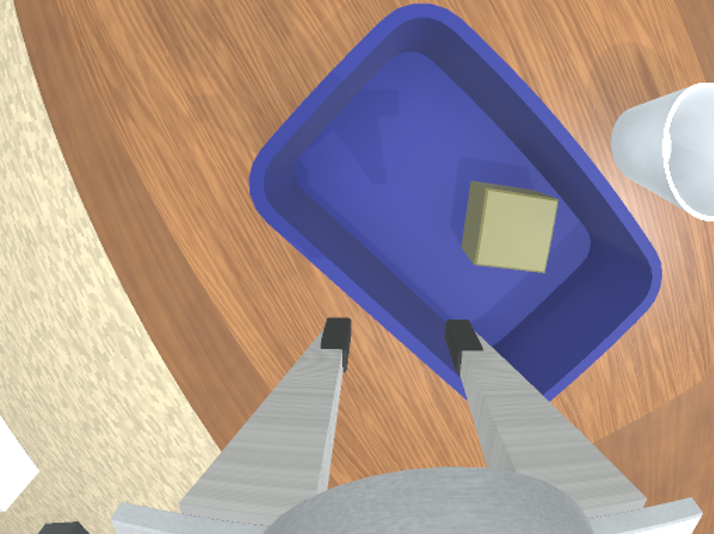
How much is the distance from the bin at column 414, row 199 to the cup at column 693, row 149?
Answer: 20.7cm
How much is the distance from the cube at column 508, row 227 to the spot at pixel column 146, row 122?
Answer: 25.4cm
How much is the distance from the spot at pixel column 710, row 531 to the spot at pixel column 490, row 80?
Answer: 63.6cm
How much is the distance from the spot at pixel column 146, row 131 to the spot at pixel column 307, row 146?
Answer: 12.0cm
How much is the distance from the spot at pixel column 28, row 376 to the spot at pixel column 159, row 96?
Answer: 158.9cm
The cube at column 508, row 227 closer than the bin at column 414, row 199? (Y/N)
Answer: Y
